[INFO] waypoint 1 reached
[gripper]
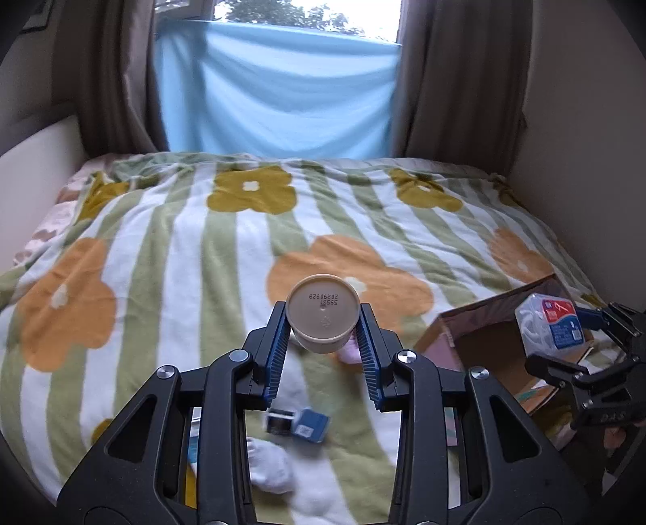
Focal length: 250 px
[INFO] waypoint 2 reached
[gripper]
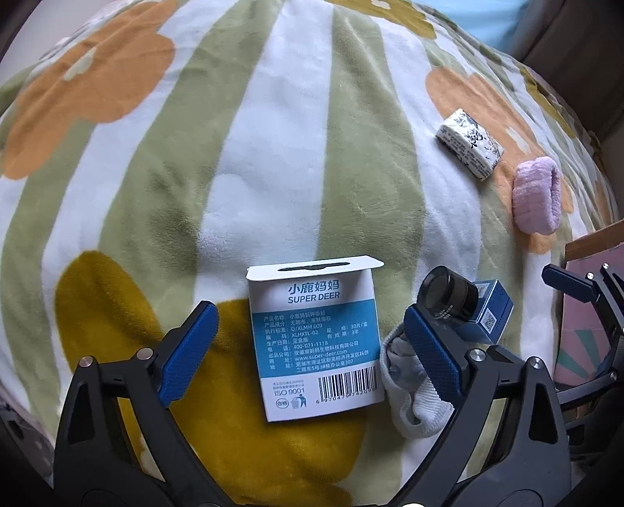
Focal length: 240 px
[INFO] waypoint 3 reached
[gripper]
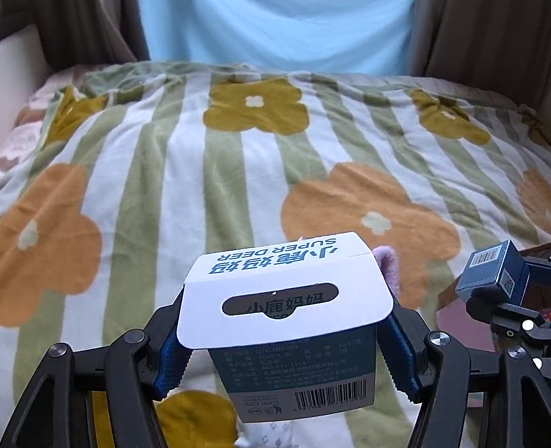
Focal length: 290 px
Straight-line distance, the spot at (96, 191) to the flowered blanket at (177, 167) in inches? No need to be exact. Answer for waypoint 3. Around 6 inches, point to point.
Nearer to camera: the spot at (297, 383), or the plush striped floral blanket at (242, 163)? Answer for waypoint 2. That would be the spot at (297, 383).
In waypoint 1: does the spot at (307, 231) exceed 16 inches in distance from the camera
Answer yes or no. Yes
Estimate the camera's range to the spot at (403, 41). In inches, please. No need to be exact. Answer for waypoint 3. About 36 inches.
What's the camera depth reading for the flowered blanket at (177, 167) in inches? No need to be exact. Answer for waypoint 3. 18 inches, roughly.
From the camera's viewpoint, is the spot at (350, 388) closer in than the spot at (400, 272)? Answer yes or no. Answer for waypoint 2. Yes
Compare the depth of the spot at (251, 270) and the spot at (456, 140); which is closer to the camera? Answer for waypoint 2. The spot at (251, 270), it seems.
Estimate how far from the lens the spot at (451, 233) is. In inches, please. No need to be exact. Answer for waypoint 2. It's roughly 6 inches from the lens.
